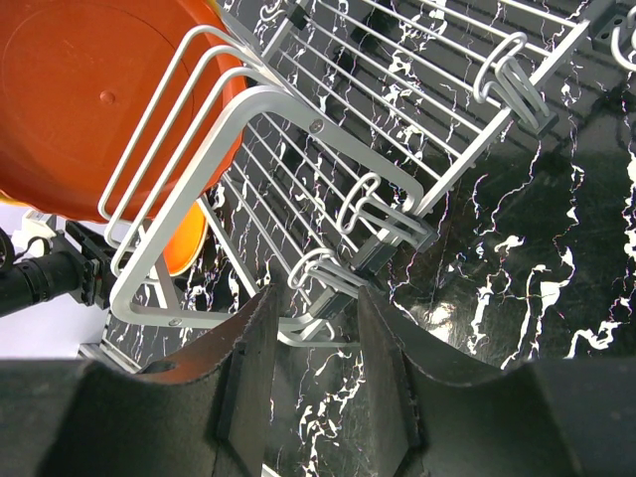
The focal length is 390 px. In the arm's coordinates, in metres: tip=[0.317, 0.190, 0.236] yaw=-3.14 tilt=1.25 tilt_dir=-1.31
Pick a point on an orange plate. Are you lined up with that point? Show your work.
Orange plate: pixel (82, 67)
Spot straight below the gripper: (488, 327)
Gap right in the picture: about -0.136 m
Gap up in the picture: about 0.142 m
Picture right, in the arm's axes = (cos(yaw), sin(yaw)) = (cos(-3.14), sin(-3.14)) = (-1.000, -0.002)
Picture up, in the arm's axes = (-sin(yaw), cos(yaw)) = (0.002, -1.000)
Move = gap right * picture right + gap up * picture up = -0.136 * (-1.000, -0.002) + 0.142 * (0.002, -1.000) = (0.136, -0.142) m
Goal = tip + move = (0.317, 0.190) + (0.136, -0.142) = (0.453, 0.048) m
Distance to move = sqrt(0.136^2 + (-0.142)^2) = 0.197 m
Lined up (within 0.02 m)? 0.197 >= 0.02, so no
